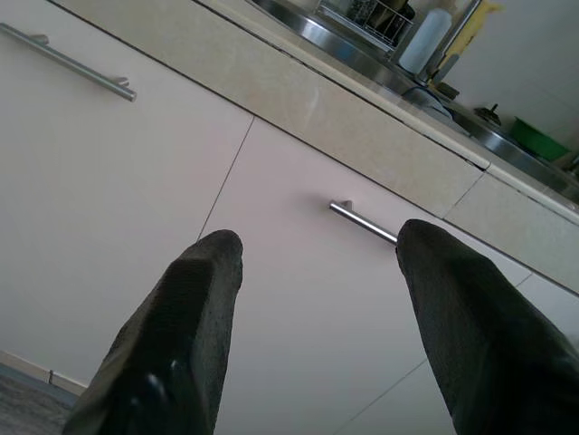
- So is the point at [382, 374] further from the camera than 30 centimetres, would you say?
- yes
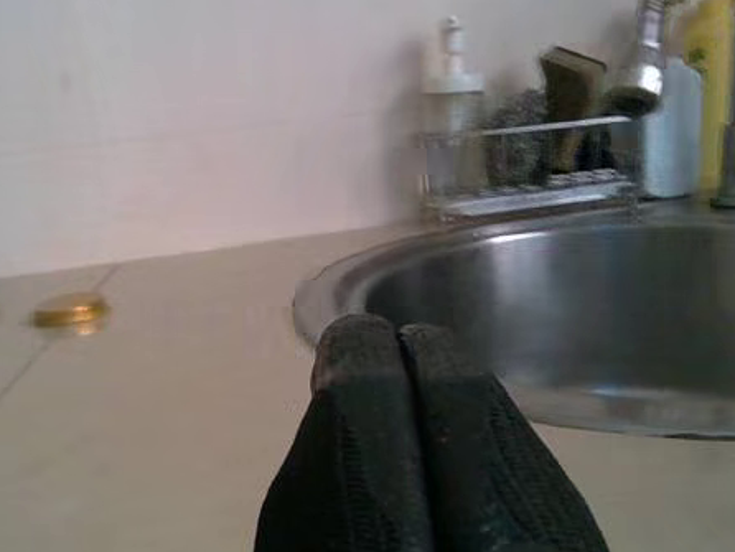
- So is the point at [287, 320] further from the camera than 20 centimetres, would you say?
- yes
